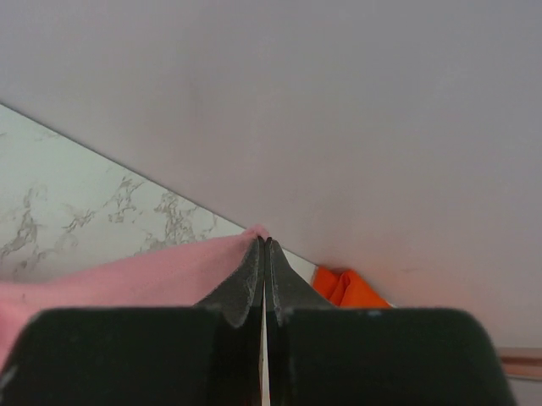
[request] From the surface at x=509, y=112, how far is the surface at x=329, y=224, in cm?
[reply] Somewhere around 15.1 centimeters.
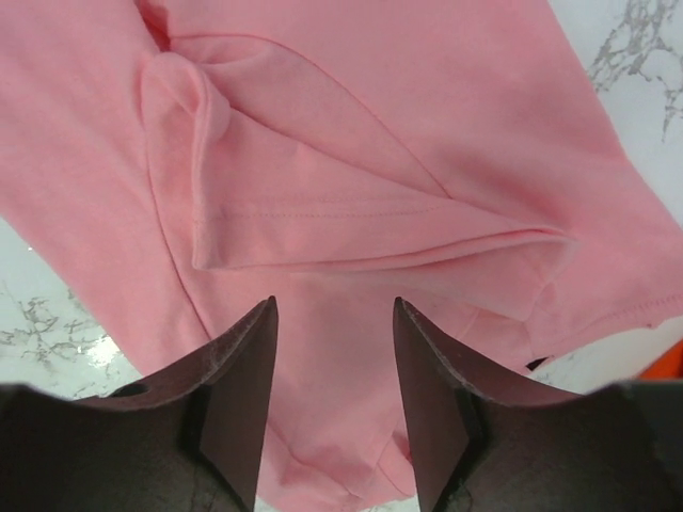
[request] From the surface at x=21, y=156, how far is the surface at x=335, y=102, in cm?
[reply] Somewhere around 12.0 centimeters.
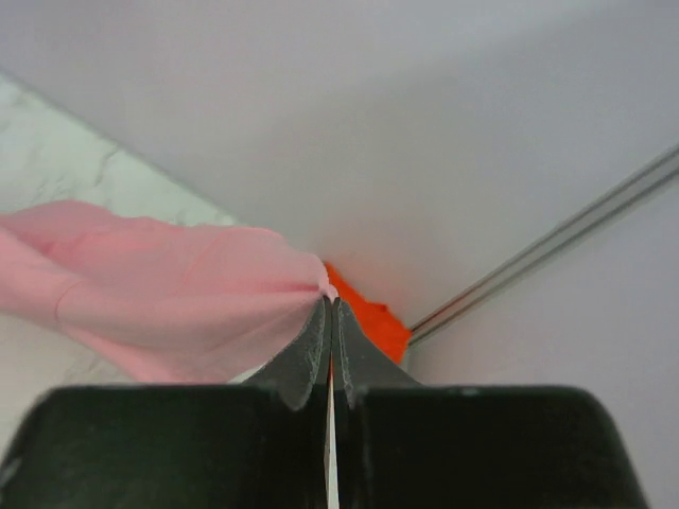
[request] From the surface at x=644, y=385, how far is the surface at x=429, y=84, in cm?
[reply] Somewhere around 42.0 centimeters.
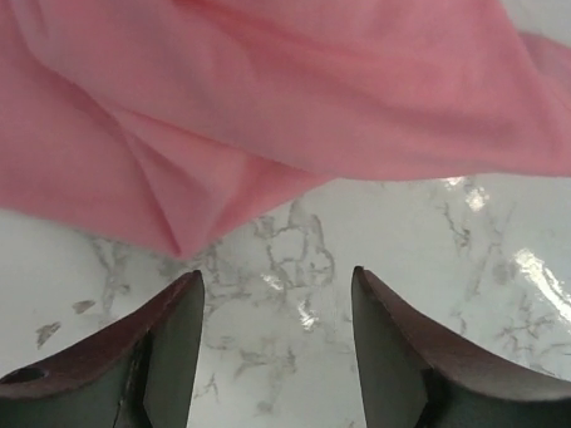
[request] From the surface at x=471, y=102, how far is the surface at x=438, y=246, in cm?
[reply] Somewhere around 7.0 centimeters.
